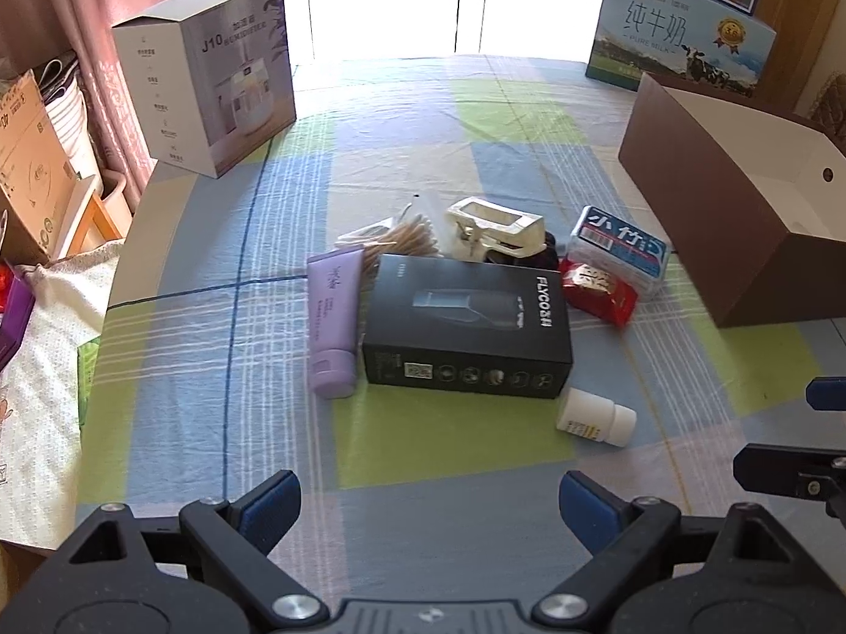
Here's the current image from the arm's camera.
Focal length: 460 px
The segment joining the purple tube at 333,319 and the black shaver box at 470,325 has a length of 88 mm.
The distance from the camera to the white humidifier carton at 214,76 is 323 mm.
The brown storage box at 752,259 lies at a distance from the white humidifier carton at 214,76 of about 487 mm.
Of the two, the red snack packet at 598,286 and the checked cloth at 439,454, the farther is the red snack packet.
Measured from the camera, the farther of the cream clip at 494,228 and the black shaver box at 470,325 is the cream clip.
In camera coordinates, the milk carton at 677,32 has a depth of 462 mm.
